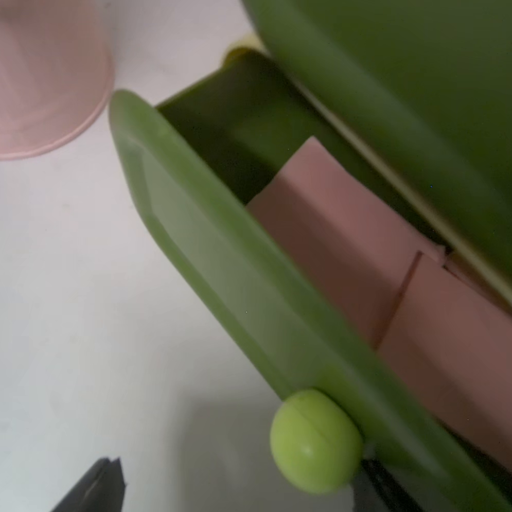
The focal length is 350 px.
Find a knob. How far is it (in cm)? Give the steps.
Pixel: (314, 442)
Edges: (283, 475), (345, 412)
Size in the image = sqrt((345 - 283)**2 + (475 - 412)**2) = 88 px
Physical size ~ 2.1 cm
Distance = focal length * physical size / size in the image = 350 * 2.1 / 88 = 8.4 cm
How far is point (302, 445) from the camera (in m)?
0.081
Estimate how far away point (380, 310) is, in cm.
13.4
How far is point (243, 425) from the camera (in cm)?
12.8
